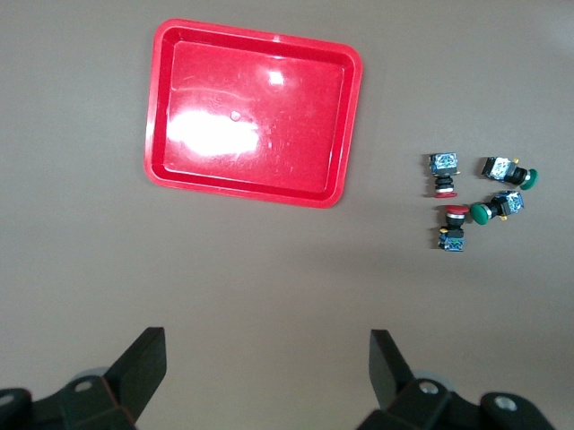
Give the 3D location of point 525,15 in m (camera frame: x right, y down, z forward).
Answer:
(0.390, -0.337, 0.572)

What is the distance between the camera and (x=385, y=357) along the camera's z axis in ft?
0.414

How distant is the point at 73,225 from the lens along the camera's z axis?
0.616m

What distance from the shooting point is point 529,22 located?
574 mm

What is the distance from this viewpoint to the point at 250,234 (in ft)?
2.048

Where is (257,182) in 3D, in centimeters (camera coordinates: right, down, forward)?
(-5.6, -6.4, 60.9)

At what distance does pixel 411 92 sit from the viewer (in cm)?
58.9

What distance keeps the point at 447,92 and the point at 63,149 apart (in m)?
0.668

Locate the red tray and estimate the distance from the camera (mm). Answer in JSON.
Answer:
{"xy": [254, 111], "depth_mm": 588}

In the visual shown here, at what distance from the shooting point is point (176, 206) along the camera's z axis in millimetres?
614

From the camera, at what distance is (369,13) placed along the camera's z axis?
568 mm

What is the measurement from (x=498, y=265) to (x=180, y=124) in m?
0.627

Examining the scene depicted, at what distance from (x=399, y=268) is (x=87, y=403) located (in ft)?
1.980

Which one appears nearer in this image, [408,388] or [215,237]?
[408,388]

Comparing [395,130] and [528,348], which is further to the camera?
[528,348]

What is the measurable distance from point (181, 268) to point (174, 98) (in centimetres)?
29.7

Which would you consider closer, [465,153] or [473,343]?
[465,153]

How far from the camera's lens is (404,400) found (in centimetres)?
9.9
